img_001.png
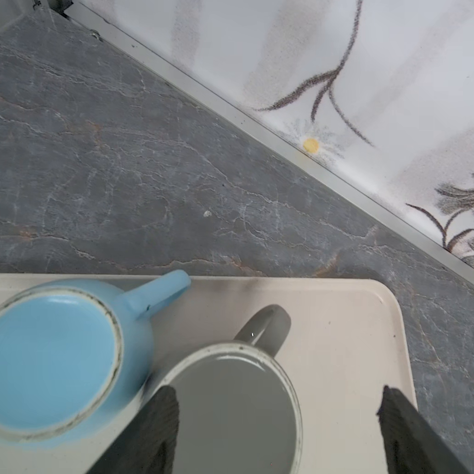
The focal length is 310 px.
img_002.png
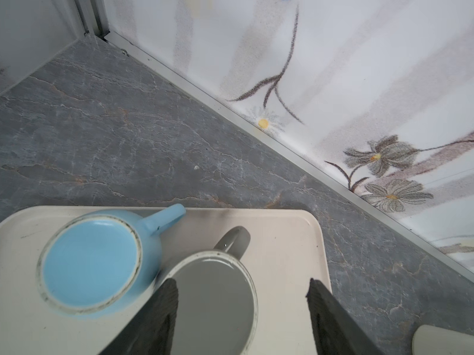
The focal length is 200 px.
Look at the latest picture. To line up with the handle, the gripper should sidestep left.
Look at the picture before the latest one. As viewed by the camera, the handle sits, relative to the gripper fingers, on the left.
